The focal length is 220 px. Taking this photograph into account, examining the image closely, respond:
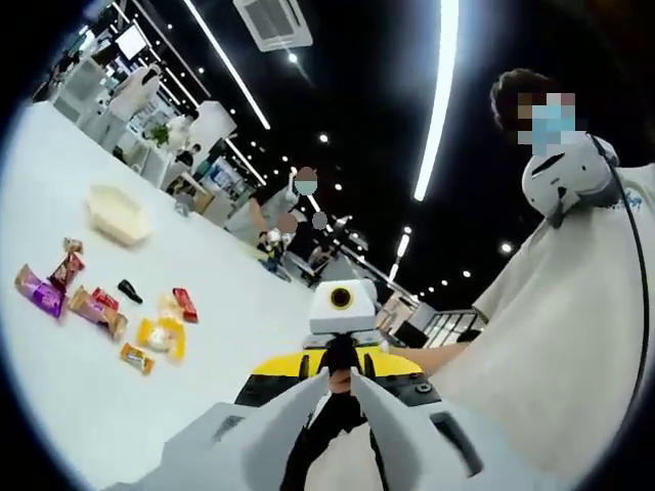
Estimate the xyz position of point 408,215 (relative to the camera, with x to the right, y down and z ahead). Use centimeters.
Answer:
(146.9, -72.5, 396.6)

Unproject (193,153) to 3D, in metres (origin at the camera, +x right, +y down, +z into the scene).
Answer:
(-2.953, -2.108, 3.577)

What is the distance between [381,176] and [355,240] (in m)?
2.24

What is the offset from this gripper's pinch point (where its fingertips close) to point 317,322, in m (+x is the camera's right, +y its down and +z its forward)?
(-0.014, 0.030, 0.116)

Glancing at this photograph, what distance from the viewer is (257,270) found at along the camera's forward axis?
1.10 metres

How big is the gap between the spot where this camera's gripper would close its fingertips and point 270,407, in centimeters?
7.3

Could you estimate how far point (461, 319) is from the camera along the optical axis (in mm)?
4895

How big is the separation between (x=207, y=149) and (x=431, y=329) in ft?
26.57

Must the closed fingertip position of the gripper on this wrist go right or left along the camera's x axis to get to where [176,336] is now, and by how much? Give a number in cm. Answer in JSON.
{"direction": "left", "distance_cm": 21.4}

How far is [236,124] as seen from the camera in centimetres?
463.2

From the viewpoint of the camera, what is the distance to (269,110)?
3534mm

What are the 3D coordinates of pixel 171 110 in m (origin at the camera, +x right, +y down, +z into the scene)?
(-4.406, -3.880, 3.700)

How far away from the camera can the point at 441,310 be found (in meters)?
6.92

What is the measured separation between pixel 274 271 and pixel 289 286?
159 mm

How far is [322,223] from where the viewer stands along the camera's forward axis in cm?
255.0

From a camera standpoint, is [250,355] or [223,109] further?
[223,109]

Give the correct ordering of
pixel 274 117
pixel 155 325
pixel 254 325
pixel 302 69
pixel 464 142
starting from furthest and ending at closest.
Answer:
pixel 274 117
pixel 302 69
pixel 464 142
pixel 254 325
pixel 155 325

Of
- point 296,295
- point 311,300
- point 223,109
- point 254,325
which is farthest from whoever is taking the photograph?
point 223,109

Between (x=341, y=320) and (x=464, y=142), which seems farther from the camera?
(x=464, y=142)

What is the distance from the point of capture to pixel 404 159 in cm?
283.3

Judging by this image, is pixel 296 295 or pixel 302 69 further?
pixel 302 69

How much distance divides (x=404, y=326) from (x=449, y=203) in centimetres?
225.5

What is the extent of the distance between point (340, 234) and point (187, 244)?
1802mm

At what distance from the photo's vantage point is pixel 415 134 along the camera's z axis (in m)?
2.32

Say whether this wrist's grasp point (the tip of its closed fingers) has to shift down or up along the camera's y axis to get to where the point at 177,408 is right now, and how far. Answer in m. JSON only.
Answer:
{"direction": "down", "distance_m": 0.119}

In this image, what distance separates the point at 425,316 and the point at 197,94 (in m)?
9.55

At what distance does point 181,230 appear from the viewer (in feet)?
2.17
